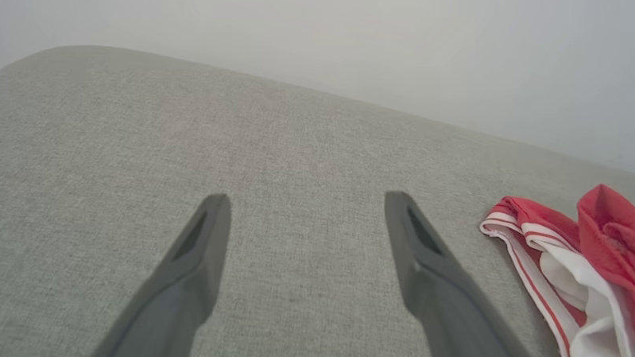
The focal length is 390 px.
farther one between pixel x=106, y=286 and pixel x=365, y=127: pixel x=365, y=127
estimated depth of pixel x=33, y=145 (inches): 10.3
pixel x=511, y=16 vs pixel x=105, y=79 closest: pixel x=105, y=79
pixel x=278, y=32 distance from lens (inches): 23.2
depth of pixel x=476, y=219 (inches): 10.9
